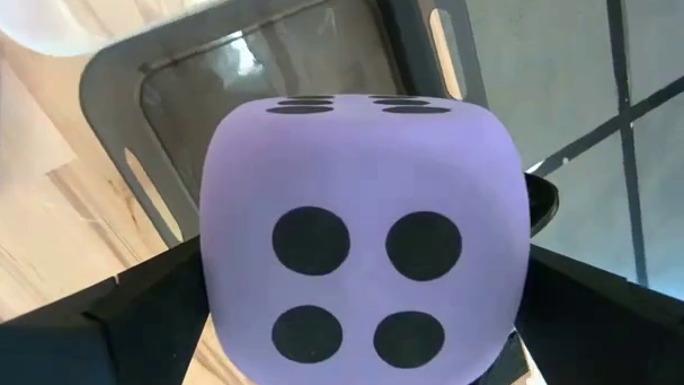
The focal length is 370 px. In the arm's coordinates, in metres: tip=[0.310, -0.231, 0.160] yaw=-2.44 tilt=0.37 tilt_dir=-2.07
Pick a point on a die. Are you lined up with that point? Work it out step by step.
Die: pixel (364, 199)
Where the gripper would land: (359, 248)
Offset right in the picture: about -0.010 m
Offset up in the picture: about 0.022 m
Picture right, in the arm's axes = (cos(yaw), sin(yaw)) = (cos(-2.44), sin(-2.44)) = (-0.764, -0.645)
Picture up, in the arm's axes = (-sin(yaw), cos(yaw)) = (0.645, -0.764)
Move = offset right * picture right + offset up * picture up = -0.010 * (-0.764, -0.645) + 0.022 * (0.645, -0.764) = (0.022, -0.010) m
New position = tip + move = (0.310, -0.231) + (0.022, -0.010) = (0.332, -0.241) m
Length of the move = sqrt(0.022^2 + (-0.010)^2) = 0.024 m
Lined up (within 0.02 m)? 0.024 >= 0.02, so no
